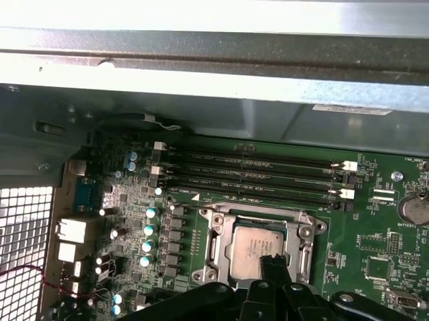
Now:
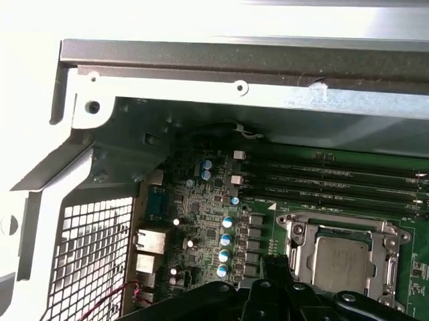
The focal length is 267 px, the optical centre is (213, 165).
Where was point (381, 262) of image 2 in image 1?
[295, 251]
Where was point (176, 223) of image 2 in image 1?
[102, 213]
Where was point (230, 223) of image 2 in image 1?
[153, 213]
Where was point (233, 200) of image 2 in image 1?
[157, 191]
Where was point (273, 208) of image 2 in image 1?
[197, 198]
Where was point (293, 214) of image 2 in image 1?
[214, 204]
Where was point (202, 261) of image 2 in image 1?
[129, 251]
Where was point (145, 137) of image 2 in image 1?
[37, 125]
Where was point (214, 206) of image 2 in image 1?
[141, 197]
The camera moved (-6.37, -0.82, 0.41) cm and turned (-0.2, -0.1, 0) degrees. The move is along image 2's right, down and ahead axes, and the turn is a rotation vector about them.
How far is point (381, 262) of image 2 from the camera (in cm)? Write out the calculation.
Same point in image 1: (295, 251)
Lens distortion: small
Corrected for the turn = (295, 251) rotated by (0.2, 0.1, 0) degrees = (295, 250)
Disparity in x = 295 - 381 = -86 px
Pixels from centre = 295 - 213 = 82 px
Depth = (focal length × move right - pixels from centre × move ahead) / disparity = (267 × (-6.37) - 82 × 0.41) / (-86) = (-1700.79 - 33.62) / (-86) = -1734.41 / (-86) = 20.2 cm
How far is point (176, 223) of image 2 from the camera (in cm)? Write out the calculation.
Same point in image 1: (102, 213)
Lens distortion: small
Corrected for the turn = (102, 213) rotated by (0.2, 0.1, 0) degrees = (103, 212)
Disparity in x = 103 - 176 = -73 px
Pixels from centre = 103 - 213 = -110 px
Depth = (focal length × move right - pixels from centre × move ahead) / disparity = (267 × (-6.37) - (-110) × 0.41) / (-73) = (-1700.79 - (-45.1)) / (-73) = -1655.69 / (-73) = 22.7 cm
